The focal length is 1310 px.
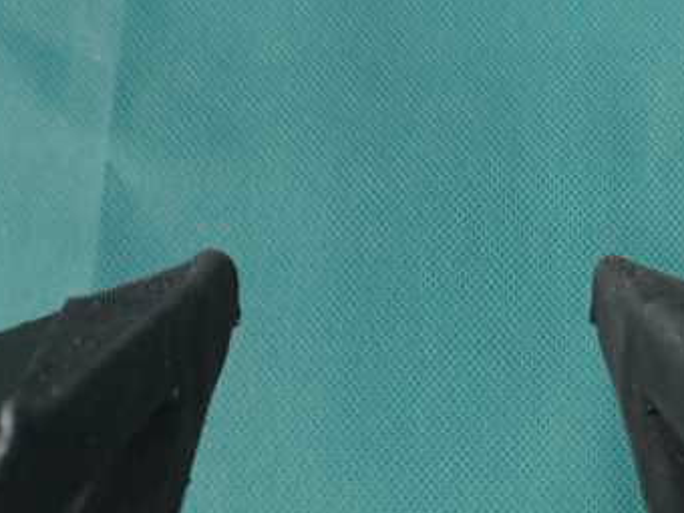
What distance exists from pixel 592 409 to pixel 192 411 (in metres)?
0.132

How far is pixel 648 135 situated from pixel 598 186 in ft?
0.050

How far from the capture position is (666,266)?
0.259 m

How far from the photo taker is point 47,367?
109mm

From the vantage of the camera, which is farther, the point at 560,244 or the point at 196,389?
the point at 560,244

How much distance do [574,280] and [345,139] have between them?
55 mm

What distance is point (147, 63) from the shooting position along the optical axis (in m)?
0.274

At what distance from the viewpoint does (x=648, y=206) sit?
262mm

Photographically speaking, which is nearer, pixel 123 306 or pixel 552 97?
pixel 123 306

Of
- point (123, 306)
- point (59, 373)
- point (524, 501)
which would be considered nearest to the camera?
point (59, 373)

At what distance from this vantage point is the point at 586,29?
0.889 feet

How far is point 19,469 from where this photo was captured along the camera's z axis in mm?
92

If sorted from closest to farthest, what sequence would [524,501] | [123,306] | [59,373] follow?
[59,373] → [123,306] → [524,501]

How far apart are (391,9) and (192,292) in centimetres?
15.1

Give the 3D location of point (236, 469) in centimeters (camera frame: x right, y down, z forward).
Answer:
(-2.0, 4.1, 25.5)

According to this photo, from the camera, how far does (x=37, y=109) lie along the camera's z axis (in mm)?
273

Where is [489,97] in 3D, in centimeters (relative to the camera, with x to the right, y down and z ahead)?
(3.1, -3.3, 26.9)

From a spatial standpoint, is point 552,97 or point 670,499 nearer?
point 670,499

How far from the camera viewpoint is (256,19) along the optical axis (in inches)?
10.83

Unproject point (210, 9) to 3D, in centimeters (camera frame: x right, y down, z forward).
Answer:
(-2.7, -5.2, 27.6)

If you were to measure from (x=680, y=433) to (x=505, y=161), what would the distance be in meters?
0.148

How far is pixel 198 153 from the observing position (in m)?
0.269

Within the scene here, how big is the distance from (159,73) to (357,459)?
89 mm
